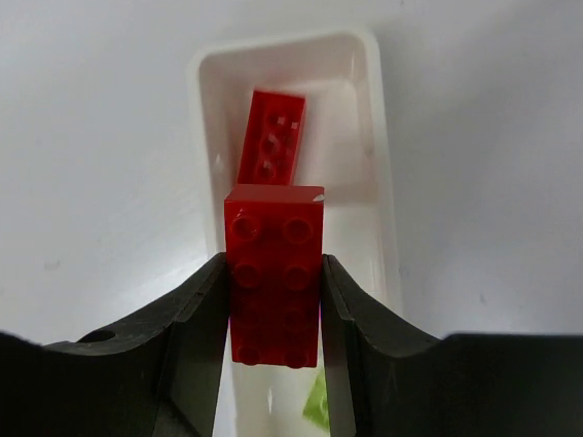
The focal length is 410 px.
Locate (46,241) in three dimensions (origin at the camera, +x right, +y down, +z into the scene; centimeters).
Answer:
(-18.1, 1.7, 29.6)

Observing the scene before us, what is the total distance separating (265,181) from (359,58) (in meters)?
0.09

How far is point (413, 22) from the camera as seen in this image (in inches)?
9.93

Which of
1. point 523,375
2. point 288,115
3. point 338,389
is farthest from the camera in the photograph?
point 288,115

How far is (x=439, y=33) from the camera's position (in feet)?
0.82

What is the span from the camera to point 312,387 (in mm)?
259

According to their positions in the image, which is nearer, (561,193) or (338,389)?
(338,389)

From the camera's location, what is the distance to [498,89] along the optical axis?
24.9 cm

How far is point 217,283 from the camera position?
0.12m

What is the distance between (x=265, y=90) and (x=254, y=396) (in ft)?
0.64

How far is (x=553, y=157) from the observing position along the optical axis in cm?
24.8

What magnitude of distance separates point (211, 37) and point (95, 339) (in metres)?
0.24

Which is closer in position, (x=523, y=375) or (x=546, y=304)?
(x=523, y=375)

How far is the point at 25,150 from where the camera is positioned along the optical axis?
0.29 m

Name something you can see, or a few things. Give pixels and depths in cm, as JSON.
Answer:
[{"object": "lime green brick", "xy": [315, 400], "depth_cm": 25.4}, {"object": "narrow white container", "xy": [197, 112], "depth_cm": 22.0}, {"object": "red lego brick", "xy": [275, 277], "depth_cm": 13.1}]

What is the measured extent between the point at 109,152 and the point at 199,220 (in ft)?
0.27

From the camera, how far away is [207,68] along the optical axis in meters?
0.22

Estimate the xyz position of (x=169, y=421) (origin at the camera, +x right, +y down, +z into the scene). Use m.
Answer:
(-0.023, 0.037, 0.074)
